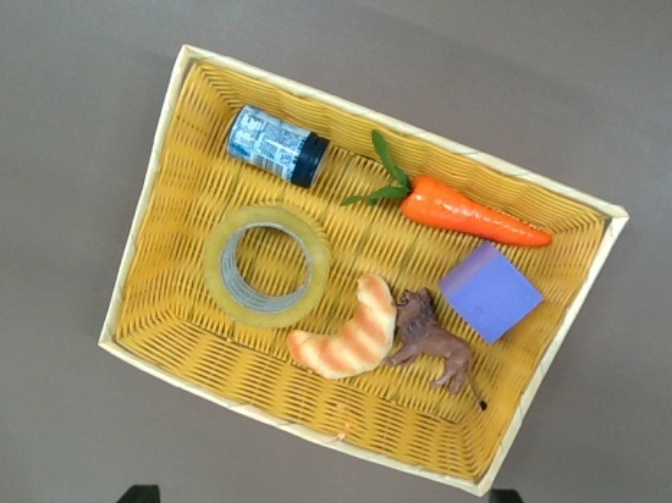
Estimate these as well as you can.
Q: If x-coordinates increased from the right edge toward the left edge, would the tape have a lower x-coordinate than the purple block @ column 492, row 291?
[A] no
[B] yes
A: [A] no
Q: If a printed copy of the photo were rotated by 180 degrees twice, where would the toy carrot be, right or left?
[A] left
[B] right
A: [B] right
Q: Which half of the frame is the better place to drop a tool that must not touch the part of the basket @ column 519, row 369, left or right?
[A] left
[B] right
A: [A] left
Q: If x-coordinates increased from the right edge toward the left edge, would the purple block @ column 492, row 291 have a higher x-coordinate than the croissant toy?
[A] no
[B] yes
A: [A] no
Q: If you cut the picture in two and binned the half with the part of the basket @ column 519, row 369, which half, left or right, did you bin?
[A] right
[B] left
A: [A] right
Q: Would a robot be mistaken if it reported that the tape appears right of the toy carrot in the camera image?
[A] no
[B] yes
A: [B] yes
